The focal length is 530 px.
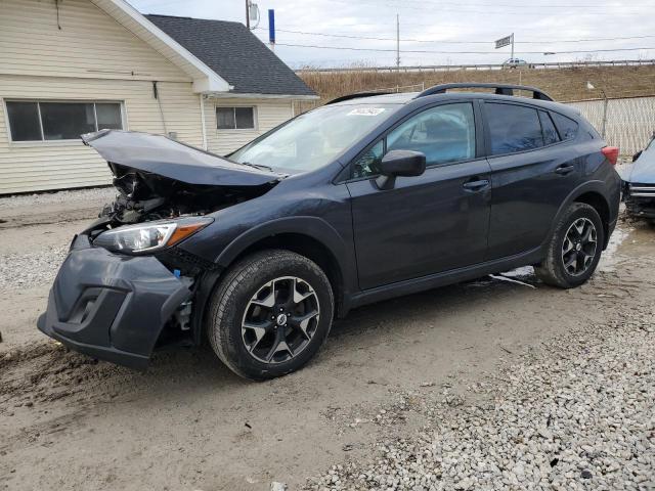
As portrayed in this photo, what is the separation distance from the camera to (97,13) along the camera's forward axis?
13859 millimetres

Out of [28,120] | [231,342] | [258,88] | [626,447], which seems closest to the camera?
[626,447]

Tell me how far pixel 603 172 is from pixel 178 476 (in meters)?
4.51

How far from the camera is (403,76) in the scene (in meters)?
43.8

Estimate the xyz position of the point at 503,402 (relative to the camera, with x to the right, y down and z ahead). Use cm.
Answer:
(101, 91, 309)

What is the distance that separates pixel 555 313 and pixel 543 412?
68.5 inches

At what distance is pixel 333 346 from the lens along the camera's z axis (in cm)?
393

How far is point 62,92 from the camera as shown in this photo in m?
13.6

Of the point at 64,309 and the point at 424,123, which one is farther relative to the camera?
the point at 424,123

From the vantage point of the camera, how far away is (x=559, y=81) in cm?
4656

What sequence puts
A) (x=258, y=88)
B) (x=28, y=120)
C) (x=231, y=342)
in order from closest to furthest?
(x=231, y=342)
(x=28, y=120)
(x=258, y=88)

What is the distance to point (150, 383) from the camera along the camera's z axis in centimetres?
343

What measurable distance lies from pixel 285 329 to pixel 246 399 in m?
0.47

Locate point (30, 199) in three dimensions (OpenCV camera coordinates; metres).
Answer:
(-7.23, -1.11, 13.00)

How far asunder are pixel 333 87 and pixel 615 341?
33.4 meters

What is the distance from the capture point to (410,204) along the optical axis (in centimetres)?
378

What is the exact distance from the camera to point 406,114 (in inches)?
153

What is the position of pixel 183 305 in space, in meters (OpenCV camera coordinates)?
(-0.82, 0.34, 3.06)

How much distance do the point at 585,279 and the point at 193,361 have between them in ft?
12.2

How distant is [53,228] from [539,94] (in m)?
7.83

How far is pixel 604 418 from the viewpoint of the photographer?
2.88 metres

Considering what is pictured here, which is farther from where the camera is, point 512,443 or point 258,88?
point 258,88

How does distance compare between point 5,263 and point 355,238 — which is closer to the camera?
point 355,238
